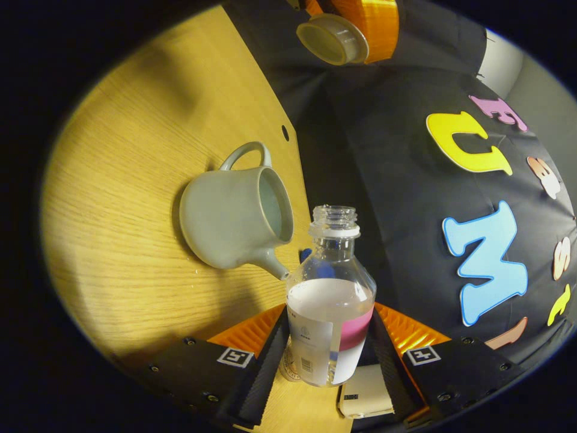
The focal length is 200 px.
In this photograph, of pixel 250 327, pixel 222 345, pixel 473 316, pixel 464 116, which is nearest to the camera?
pixel 222 345

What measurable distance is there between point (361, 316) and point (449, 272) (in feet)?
1.384

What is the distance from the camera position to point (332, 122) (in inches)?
22.43

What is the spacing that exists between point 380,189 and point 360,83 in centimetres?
55.8

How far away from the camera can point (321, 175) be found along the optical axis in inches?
20.83

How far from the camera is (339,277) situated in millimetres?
101

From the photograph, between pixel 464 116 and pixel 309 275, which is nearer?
pixel 309 275

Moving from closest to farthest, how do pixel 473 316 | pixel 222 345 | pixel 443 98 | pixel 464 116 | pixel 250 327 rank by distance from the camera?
pixel 222 345, pixel 250 327, pixel 473 316, pixel 464 116, pixel 443 98

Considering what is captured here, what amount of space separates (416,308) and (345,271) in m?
0.413

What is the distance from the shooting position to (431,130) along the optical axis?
16.50 inches

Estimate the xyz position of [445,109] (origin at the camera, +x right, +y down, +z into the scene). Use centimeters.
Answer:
(53.7, -46.7, 42.0)

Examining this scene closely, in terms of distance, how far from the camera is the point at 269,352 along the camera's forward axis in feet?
0.256

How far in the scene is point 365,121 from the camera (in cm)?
52.0

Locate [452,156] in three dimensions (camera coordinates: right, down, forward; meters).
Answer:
(0.455, -0.208, 0.375)

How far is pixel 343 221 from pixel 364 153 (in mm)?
472

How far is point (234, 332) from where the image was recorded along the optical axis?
0.094m

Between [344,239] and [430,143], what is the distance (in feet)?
1.834

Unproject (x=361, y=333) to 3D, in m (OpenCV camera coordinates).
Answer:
(0.042, 0.086, 0.096)

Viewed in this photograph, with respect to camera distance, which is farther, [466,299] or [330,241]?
[466,299]

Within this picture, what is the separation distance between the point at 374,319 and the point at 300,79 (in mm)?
932

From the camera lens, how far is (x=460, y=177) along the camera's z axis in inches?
14.47

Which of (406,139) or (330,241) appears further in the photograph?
(406,139)

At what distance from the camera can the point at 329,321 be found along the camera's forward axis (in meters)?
0.091
